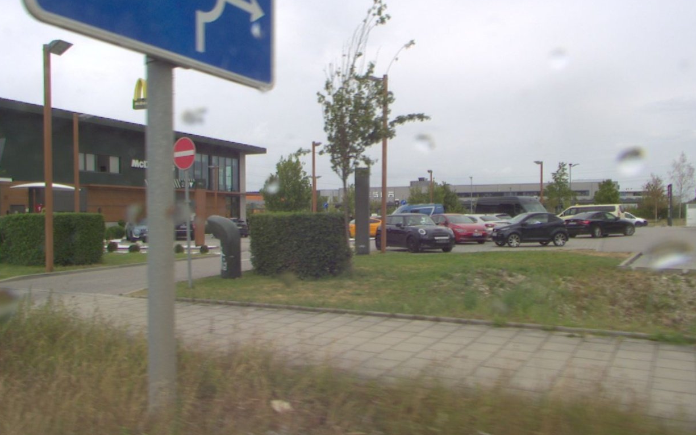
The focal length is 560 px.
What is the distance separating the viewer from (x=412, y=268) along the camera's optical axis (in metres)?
14.1

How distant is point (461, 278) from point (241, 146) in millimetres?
52880

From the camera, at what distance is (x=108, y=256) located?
1967 centimetres

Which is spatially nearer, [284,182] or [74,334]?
[74,334]

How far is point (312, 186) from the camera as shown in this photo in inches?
1416

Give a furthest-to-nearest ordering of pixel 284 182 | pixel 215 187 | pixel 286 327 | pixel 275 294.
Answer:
pixel 215 187 > pixel 284 182 > pixel 275 294 > pixel 286 327

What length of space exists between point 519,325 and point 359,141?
21.1ft

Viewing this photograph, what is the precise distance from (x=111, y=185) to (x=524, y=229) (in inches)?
1378

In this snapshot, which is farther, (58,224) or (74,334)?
(58,224)

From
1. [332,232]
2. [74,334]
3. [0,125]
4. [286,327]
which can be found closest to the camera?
[74,334]

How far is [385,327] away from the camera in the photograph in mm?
7117

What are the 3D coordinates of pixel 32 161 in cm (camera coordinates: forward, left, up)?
(4095, 2355, 399)

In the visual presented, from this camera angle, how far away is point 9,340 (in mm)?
6288

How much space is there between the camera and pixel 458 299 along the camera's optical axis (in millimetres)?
9369

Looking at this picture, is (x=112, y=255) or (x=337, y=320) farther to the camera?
(x=112, y=255)

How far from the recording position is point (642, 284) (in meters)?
13.1

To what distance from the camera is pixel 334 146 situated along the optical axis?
40.9 ft

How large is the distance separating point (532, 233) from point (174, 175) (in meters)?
21.0

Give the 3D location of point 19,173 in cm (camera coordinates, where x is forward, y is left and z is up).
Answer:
(3992, 2397, 310)

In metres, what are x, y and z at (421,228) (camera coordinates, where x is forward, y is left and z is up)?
(20.55, -2.67, -0.38)

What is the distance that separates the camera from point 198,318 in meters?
8.03

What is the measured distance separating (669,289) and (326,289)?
24.9ft

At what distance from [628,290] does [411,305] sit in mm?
7040
